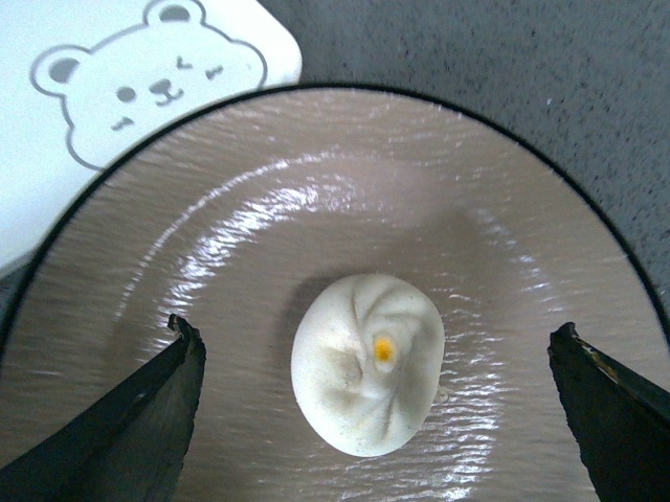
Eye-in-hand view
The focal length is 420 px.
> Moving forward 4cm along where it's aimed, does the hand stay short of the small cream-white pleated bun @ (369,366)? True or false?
False
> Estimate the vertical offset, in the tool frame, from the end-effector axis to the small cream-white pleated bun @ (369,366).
Down: 2.2cm
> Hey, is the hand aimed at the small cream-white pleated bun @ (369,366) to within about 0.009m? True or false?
False
